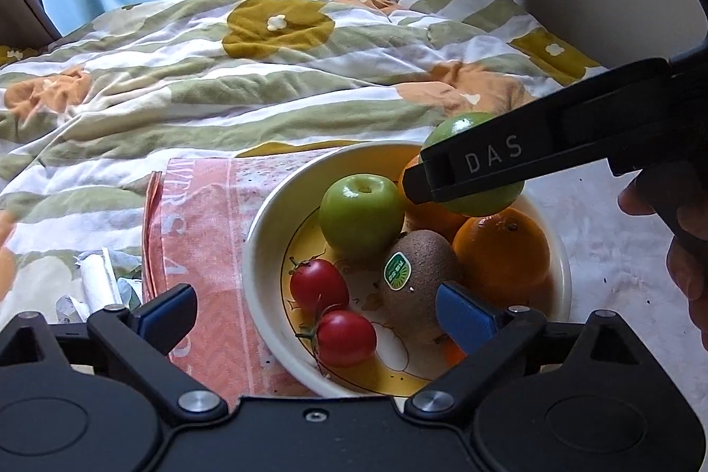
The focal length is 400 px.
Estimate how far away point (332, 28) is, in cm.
80.9
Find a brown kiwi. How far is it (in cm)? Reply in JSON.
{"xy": [421, 261], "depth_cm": 20.2}
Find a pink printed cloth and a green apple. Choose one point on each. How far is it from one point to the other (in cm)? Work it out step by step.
Pink printed cloth: pixel (196, 226), depth ≈ 28.4 cm
Green apple: pixel (362, 209), depth ≈ 22.3 cm
Gap across the image ≈ 11.5 cm
Depth gap = 28.4 - 22.3 = 6.1 cm
Distance = sqrt(gap across the image^2 + depth gap^2) = sqrt(11.5^2 + 6.1^2) = 13.0 cm
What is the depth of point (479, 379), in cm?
6.7
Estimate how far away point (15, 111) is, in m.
0.691
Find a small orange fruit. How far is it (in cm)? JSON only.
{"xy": [503, 252], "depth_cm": 19.8}
